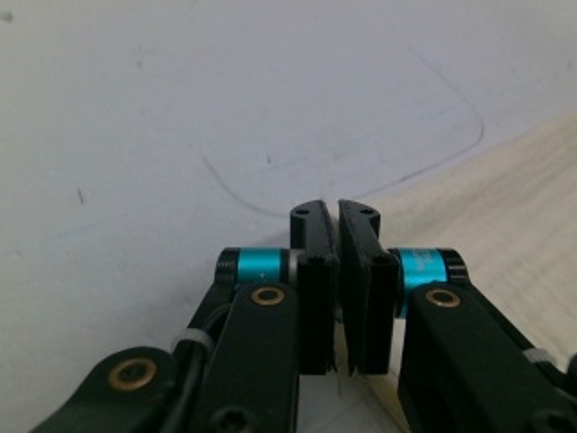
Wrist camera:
**What's the 3D distance the surface at [482, 313] to the surface at [112, 83]?
1. 6.1 inches 2. 23.1 inches 3. 14.8 inches 4. 9.5 inches**
1

**What's the straight distance from the surface at [424, 67] over to the surface at [238, 163]?
1. 5.2 inches 2. 1.4 inches 3. 0.8 inches 4. 2.7 inches**
1

**Q: distance between the surface at [206, 242] and the surface at [487, 294]?
1. 3.8 inches 2. 7.6 inches**
1

**how far behind the surface at [18, 412], depth-wise, is the surface at [112, 83]?
1. 2.6 inches 2. 4.0 inches**
1

**i need the depth for the surface at [206, 242]
1. 4.9 inches 2. 2.7 inches**
1

**I need to know: is the surface at [482, 313] over 4 inches from the camera?
1. Yes 2. No**
2

**ok so the surface at [487, 294] and the surface at [424, 67], which one is further away from the camera in this shot
1. the surface at [487, 294] 2. the surface at [424, 67]**
2

